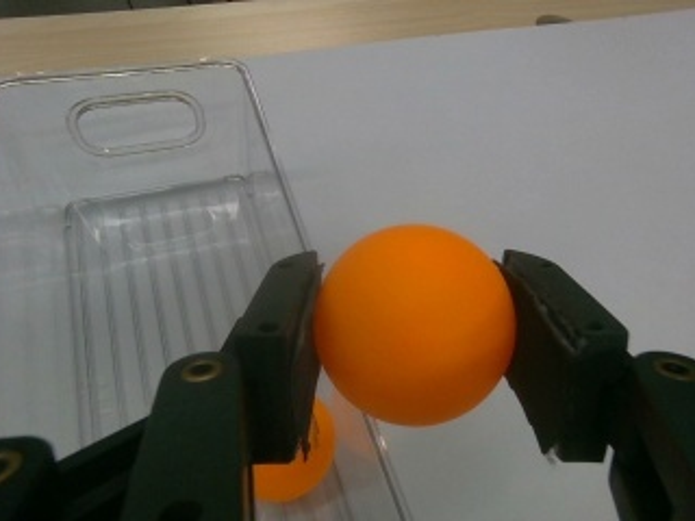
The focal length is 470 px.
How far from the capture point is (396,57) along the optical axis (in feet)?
1.13

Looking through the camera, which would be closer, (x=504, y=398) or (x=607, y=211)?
(x=504, y=398)

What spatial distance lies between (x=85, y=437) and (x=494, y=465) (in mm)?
169

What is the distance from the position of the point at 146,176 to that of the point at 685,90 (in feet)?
1.35

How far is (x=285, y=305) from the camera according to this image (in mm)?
84

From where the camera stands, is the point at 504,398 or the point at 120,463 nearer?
the point at 120,463

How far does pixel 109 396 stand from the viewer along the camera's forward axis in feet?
0.66

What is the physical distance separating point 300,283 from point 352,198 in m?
0.18

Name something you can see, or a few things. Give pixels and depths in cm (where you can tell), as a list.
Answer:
- clear plastic box [22, 285]
- orange ball [415, 324]: 7.4 cm

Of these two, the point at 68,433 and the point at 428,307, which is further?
the point at 68,433

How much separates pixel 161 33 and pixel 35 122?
0.623ft

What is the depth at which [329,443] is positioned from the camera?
6.47 inches

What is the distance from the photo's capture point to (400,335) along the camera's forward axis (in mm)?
76

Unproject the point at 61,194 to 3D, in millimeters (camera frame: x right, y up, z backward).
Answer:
(-146, 34, -246)

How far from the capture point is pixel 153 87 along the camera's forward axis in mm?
209

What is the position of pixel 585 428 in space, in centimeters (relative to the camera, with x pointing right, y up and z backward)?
(3.4, -2.4, -6.5)

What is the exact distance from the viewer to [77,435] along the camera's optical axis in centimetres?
19.1

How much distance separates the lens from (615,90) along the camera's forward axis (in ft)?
1.18
